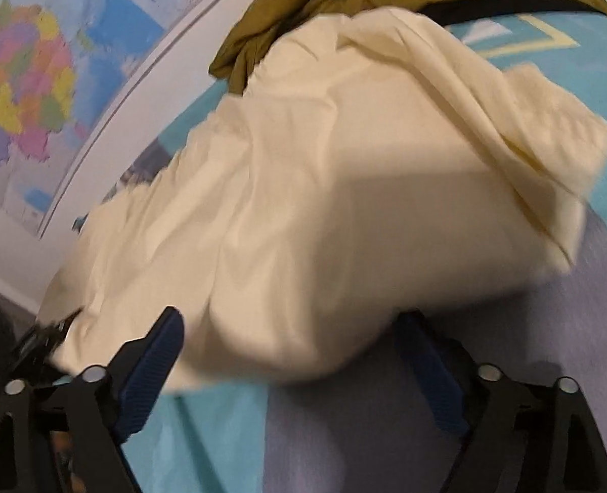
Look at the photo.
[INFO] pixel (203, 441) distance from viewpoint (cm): 16.1
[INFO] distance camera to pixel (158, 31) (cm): 32.8
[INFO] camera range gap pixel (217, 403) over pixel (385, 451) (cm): 6.4
